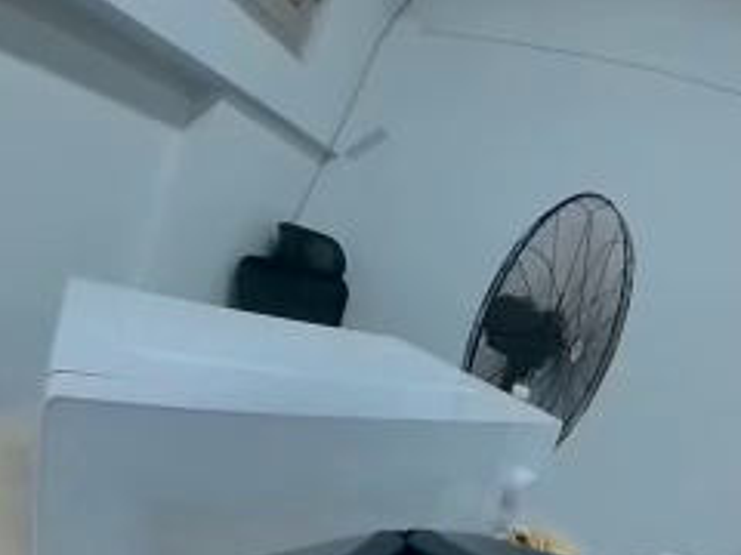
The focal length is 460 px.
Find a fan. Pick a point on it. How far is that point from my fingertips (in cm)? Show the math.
Where the fingertips would meet: pixel (427, 521), depth ≈ 11.0 cm
Fan: pixel (557, 303), depth ≈ 119.2 cm
Forward = object depth − fingertip depth = 119.2 − 11.0 = 108.2 cm
Right of the fingertips ≈ 42.0 cm
Down from the fingertips ≈ -6.5 cm
Straight-line distance = √(forward² + right² + down²) = √(108.2² + 42.0² + (-6.5)²) = 116.2 cm
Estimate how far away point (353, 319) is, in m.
1.858
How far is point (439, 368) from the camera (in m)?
0.553
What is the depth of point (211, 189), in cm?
134.3
